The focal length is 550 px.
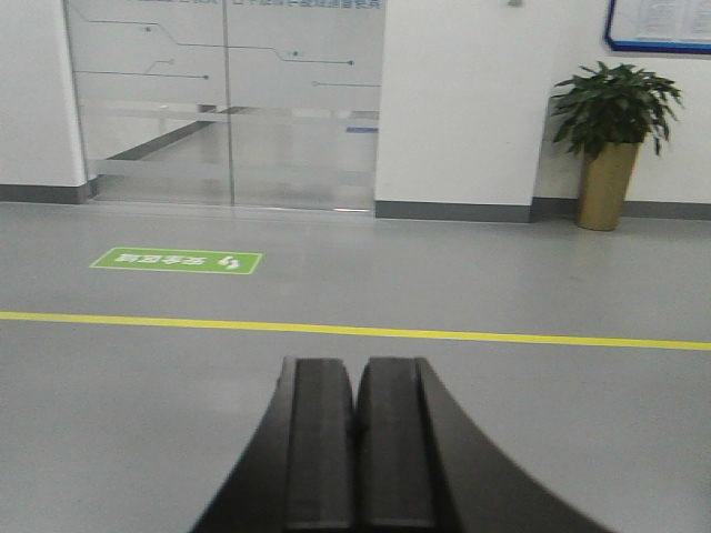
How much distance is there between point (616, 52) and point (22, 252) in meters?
3.356

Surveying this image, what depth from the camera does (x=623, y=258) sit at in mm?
2814

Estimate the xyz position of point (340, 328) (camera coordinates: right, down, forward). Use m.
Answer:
(-0.062, 0.294, 2.030)

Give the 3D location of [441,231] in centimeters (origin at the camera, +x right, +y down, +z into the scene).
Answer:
(48.0, -10.0, 311.5)

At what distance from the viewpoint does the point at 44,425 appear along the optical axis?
1.476 metres

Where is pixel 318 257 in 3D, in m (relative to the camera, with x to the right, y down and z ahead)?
(-0.191, 0.040, 2.691)

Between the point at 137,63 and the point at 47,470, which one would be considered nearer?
the point at 47,470

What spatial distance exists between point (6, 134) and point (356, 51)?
6.958 feet

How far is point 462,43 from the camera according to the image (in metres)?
3.024

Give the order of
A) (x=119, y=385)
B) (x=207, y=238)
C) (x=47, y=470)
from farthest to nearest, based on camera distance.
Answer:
1. (x=207, y=238)
2. (x=119, y=385)
3. (x=47, y=470)

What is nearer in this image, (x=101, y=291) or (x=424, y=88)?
(x=101, y=291)

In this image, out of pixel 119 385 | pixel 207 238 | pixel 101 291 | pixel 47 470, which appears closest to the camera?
pixel 47 470

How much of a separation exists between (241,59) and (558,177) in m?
2.018

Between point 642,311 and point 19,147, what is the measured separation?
3442 mm

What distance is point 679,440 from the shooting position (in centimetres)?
151.3

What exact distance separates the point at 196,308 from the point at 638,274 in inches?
79.40

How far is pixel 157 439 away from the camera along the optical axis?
144.1 centimetres

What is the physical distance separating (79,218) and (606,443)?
288.2cm

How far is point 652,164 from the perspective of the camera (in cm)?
338.3

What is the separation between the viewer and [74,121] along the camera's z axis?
3.269m

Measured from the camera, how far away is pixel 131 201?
3466 millimetres

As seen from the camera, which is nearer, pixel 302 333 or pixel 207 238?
pixel 302 333

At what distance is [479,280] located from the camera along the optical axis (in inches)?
97.97
